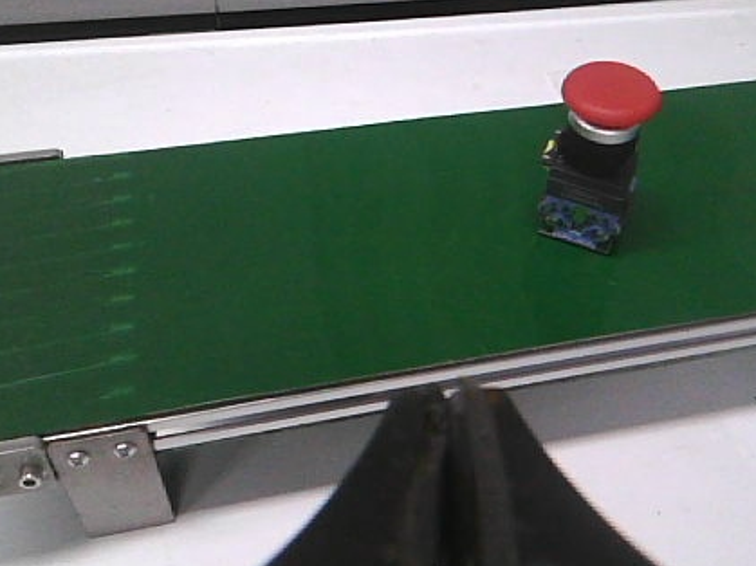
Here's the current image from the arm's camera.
Would turning the camera right swing it away from or toward the red button at x=608, y=94?
toward

Sweeping your gaze from the left side of the picture, which of the red button at x=608, y=94 or the green conveyor belt at x=103, y=289 would you notice later?
the red button

